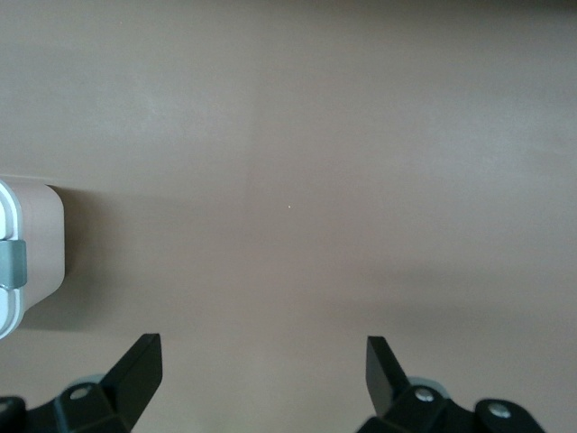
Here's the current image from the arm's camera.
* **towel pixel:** No towel in view.
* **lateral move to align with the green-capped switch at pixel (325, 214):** Not in frame.
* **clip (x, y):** (12, 263)
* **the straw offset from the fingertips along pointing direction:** Not found.
